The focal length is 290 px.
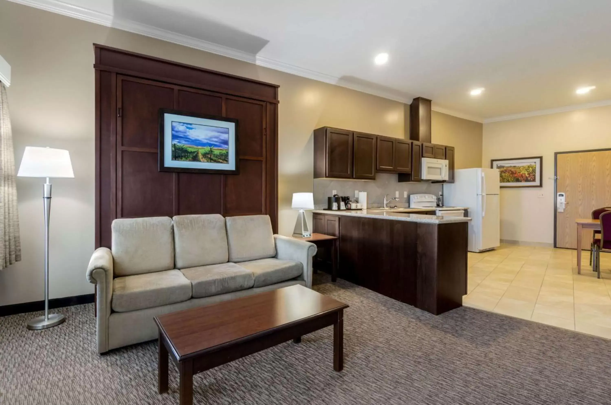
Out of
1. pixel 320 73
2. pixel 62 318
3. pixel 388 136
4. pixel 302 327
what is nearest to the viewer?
pixel 302 327

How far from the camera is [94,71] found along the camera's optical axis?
298cm

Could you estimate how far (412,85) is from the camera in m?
4.98

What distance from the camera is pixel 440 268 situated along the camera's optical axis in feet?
9.14

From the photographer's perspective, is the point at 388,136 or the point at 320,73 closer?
the point at 320,73

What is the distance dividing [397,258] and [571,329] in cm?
154

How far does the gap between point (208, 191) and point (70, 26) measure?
213cm

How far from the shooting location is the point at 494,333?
2.43 metres

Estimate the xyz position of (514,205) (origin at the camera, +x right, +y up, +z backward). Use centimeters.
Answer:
(493, -8, -673)

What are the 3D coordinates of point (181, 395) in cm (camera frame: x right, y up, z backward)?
(-57, -88, -131)

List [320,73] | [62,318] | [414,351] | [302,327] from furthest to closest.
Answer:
[320,73]
[62,318]
[414,351]
[302,327]

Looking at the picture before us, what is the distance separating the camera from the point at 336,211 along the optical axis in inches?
165

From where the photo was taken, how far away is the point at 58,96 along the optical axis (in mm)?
2854

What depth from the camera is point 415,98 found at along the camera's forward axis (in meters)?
5.59

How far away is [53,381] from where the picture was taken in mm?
1783

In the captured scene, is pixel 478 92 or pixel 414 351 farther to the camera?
pixel 478 92

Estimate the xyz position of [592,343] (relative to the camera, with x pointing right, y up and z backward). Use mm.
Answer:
(2251, -1108, -2244)

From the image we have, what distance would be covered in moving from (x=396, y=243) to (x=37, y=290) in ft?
12.2

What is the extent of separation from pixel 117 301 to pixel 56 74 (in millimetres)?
2408

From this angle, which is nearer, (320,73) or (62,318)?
(62,318)

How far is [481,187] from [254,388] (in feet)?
18.6

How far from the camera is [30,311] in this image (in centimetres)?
280

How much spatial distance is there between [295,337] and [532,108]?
7278 millimetres
